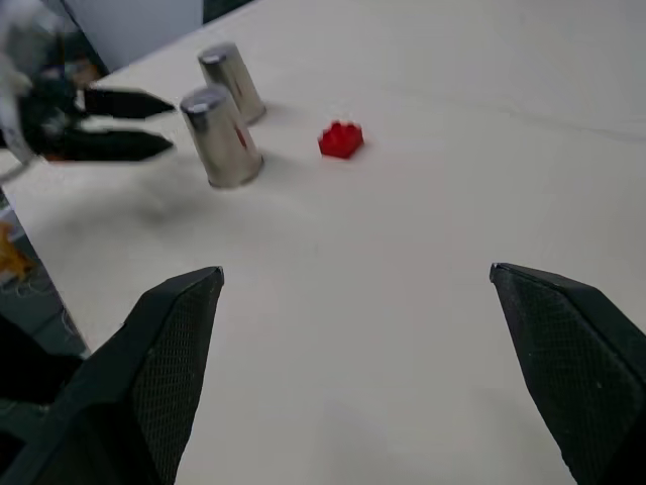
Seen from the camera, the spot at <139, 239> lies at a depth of 347 mm.
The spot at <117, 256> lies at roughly 340 mm from the camera.
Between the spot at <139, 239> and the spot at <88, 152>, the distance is 82 mm.
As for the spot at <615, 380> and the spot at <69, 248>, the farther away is the spot at <69, 248>.
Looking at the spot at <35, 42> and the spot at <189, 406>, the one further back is the spot at <35, 42>.
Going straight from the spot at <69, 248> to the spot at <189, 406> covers 357 mm.
